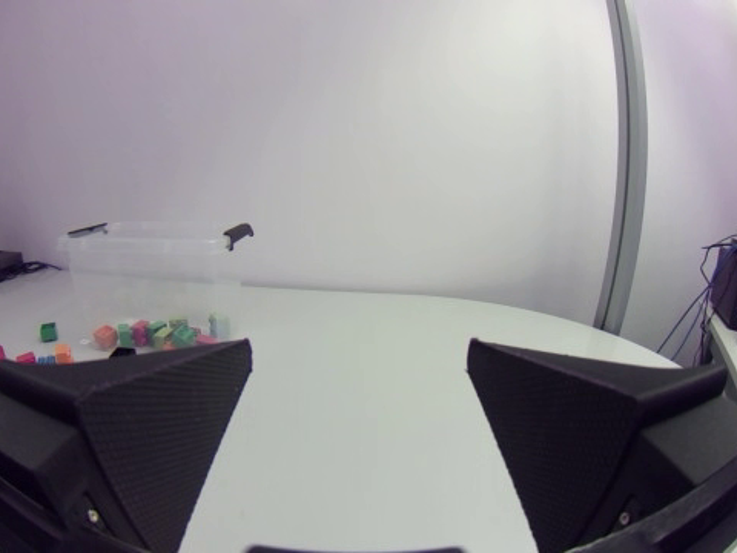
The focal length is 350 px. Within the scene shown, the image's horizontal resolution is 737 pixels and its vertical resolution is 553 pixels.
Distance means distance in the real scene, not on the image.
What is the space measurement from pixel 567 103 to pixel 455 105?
12.58 inches

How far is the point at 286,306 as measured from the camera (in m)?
0.69

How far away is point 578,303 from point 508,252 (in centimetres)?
28.3

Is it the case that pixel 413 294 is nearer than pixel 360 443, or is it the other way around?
pixel 360 443

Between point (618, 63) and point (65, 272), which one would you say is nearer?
point (618, 63)

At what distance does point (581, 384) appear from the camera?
0.05 m

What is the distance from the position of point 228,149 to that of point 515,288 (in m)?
0.78

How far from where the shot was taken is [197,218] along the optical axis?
2.512 feet

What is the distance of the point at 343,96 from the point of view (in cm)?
70.3

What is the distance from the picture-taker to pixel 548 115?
724 mm

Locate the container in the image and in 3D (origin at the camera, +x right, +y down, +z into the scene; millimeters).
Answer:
(155, 254), at (-257, -24, 367)

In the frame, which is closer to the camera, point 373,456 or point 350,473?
point 350,473

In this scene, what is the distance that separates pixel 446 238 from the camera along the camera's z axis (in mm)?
804

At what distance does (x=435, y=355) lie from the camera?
1.718 feet

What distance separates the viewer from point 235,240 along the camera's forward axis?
0.43 metres

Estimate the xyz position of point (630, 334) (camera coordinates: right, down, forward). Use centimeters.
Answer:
(83.5, 19.6, 87.8)

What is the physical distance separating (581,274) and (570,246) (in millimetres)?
92

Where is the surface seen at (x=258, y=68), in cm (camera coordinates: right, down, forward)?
(-25.3, -47.6, 67.3)
